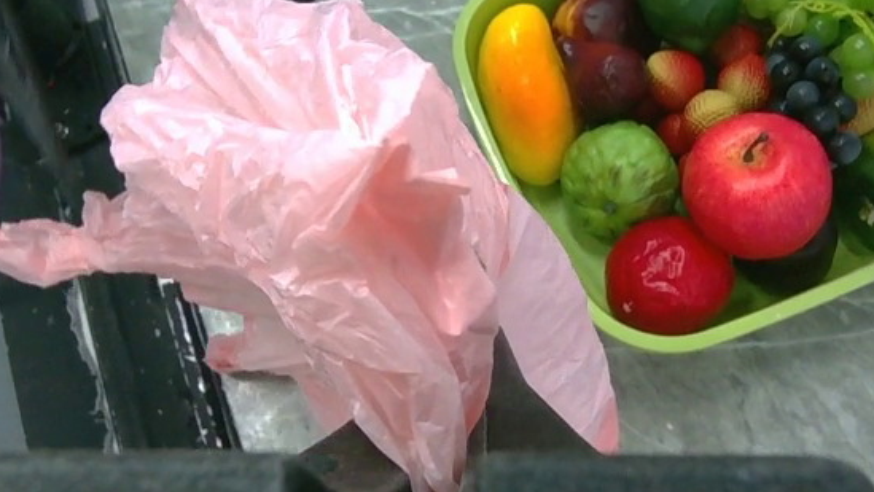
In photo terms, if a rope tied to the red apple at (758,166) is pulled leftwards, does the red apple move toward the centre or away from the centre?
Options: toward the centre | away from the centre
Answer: toward the centre
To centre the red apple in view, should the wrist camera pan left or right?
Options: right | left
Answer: right
